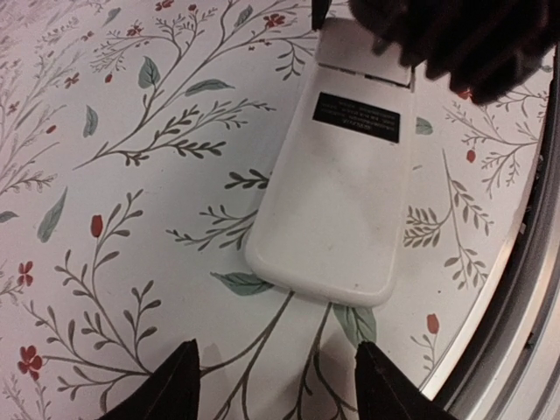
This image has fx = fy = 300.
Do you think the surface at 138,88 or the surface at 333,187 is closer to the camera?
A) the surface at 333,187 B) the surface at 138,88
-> A
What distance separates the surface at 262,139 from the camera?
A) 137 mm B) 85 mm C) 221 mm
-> A
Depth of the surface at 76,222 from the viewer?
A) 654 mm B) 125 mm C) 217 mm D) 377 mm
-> B
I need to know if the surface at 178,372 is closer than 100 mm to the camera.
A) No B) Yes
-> B
